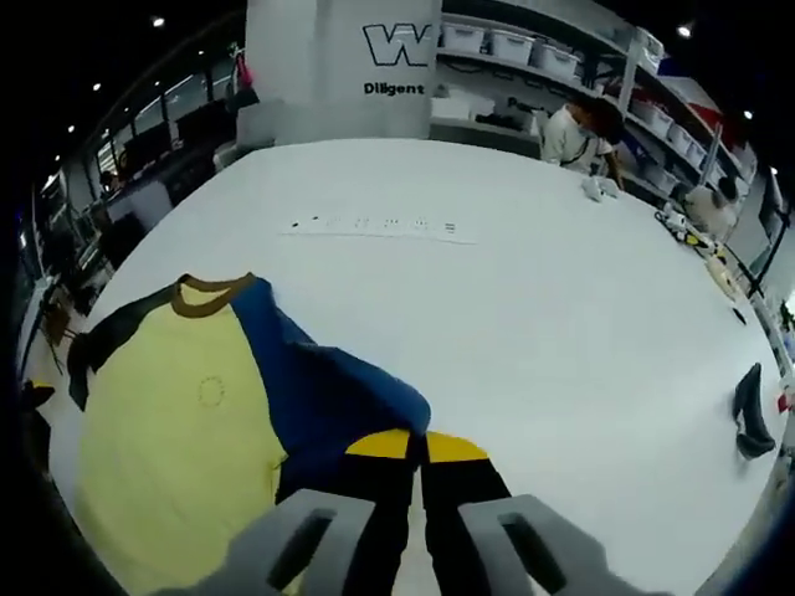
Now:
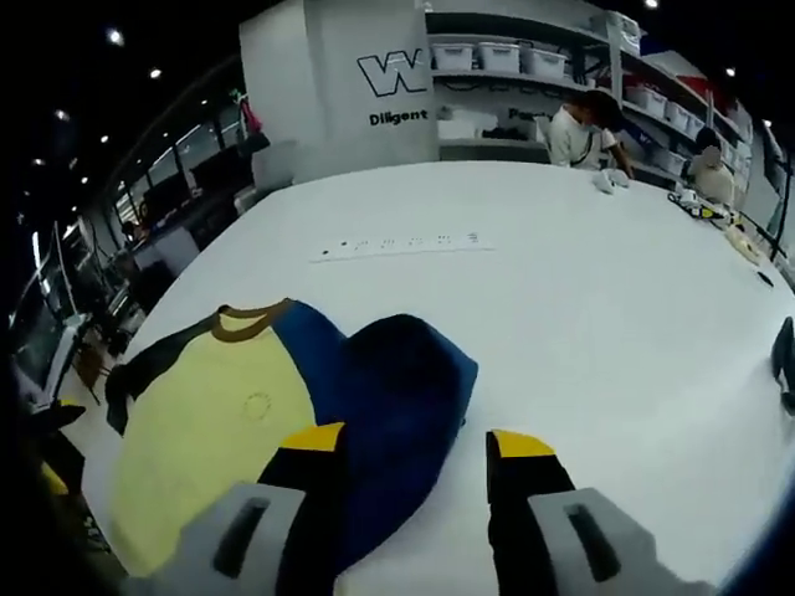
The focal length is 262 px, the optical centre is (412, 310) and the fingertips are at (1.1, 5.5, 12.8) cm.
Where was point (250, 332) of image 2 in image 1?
[209, 308]
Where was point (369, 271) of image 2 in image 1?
[339, 250]
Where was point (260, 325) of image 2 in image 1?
[220, 302]
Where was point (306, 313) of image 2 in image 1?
[266, 293]
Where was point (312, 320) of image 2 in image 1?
[271, 303]
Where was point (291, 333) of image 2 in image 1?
[249, 314]
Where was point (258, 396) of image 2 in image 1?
[212, 381]
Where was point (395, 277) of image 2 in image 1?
[365, 260]
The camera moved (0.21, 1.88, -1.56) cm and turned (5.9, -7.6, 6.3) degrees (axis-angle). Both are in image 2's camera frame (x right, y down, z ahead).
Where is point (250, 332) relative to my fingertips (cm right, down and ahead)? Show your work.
Same point in image 1: (209, 308)
Lens distortion: significant, but it mostly cancels in the depth
With the camera's turn undone = (209, 308) rotated by (-5.9, 7.6, -6.3) degrees = (261, 353)
Shift in y = 353 - 332 = 21 px
Pixels from centre = 353 - 310 = 43 px
Depth = (focal length * move down - pixels from centre * move ahead) / shift = (262 * 1.88 - 43 * (-1.56)) / 21 = (492.56 - (-67.08)) / 21 = 559.64 / 21 = 26.6 cm
Right of the camera: about -19.1 cm
Down from the camera: about 2.5 cm
Offset = (right, down, depth) - fingertips = (-19.1, 2.5, 26.6) - (1.1, 5.5, 12.8) = (-20.2, -3.0, 13.8) cm
Between the fingers? no
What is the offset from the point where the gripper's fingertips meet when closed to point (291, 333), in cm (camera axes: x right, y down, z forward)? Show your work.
Same point in image 1: (249, 314)
Lens distortion: significant, but it mostly cancels in the depth
With the camera's turn undone = (249, 314) rotated by (-5.9, 7.6, -6.3) degrees = (295, 355)
Shift in y = 355 - 333 = 22 px
Pixels from centre = 355 - 310 = 45 px
Depth = (focal length * move down - pixels from centre * move ahead) / shift = (262 * 1.88 - 45 * (-1.56)) / 22 = (492.56 - (-70.2)) / 22 = 562.76 / 22 = 25.6 cm
Right of the camera: about -12.8 cm
Down from the camera: about 2.4 cm
Offset = (right, down, depth) - fingertips = (-12.8, 2.4, 25.6) - (1.1, 5.5, 12.8) = (-13.9, -3.1, 12.8) cm
Between the fingers? no
